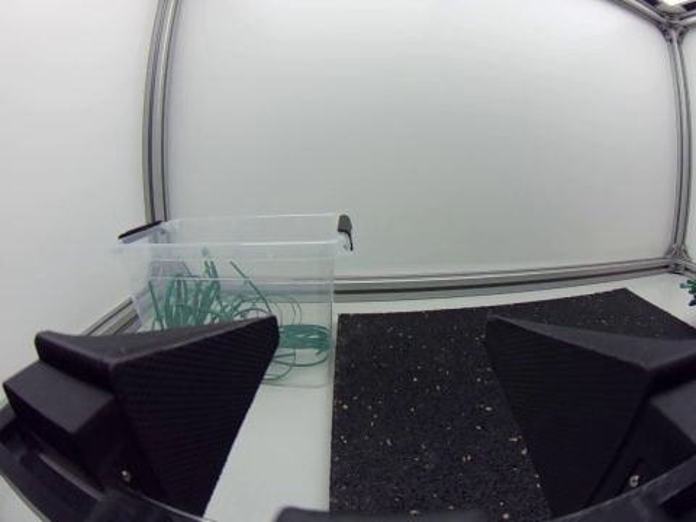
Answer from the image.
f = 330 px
Pixel (585, 192) is how far from the camera?
Options: 59.5 cm | 102.7 cm
59.5 cm
How far do you reckon pixel (425, 79) is from pixel (585, 192)?
Options: 44.4 cm | 93.4 cm | 196.6 cm | 413.8 cm
44.4 cm
Need depth of pixel (535, 422) from the camera.
Options: 36.8 cm | 7.4 cm | 21.6 cm | 12.7 cm
7.4 cm
Say the depth of pixel (374, 84).
Options: 81.5 cm | 54.1 cm | 122.7 cm | 184.8 cm
54.1 cm
If I'm looking through this camera, how far away is pixel (254, 106)?
Options: 55.2 cm | 78.6 cm
55.2 cm
